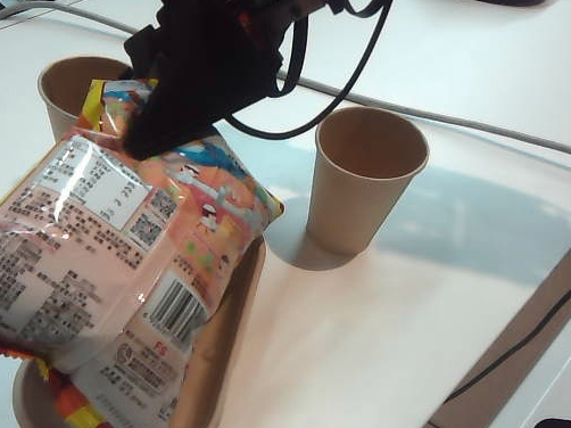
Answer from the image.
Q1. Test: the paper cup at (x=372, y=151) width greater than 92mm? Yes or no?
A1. no

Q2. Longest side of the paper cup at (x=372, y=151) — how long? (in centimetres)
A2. 10.5cm

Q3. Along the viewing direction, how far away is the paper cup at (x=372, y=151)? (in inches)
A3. 15.2in

